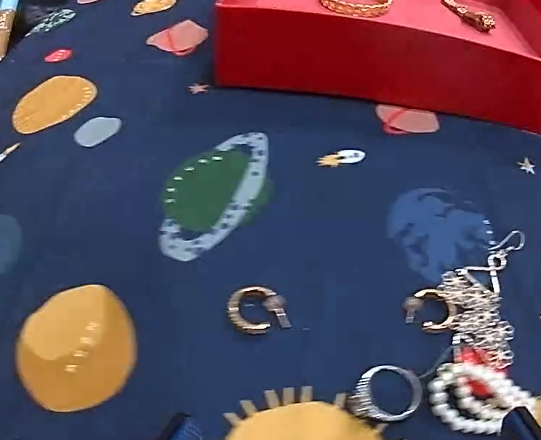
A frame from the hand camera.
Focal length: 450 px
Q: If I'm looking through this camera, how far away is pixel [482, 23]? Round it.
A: 33 centimetres
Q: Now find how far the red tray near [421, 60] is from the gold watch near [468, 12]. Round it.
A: 18 centimetres
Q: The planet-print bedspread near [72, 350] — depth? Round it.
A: 14 centimetres
